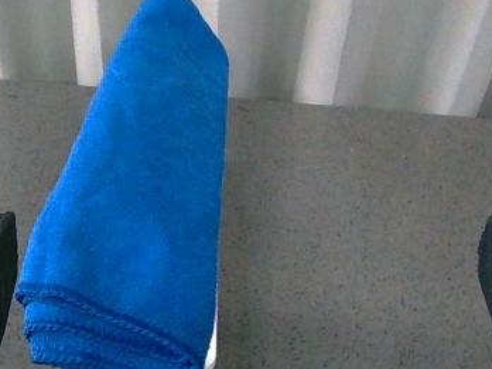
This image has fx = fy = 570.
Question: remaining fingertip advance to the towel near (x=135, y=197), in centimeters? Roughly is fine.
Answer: Looks like 17 cm.

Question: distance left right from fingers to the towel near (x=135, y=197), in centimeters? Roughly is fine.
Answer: It comes to 4 cm left.

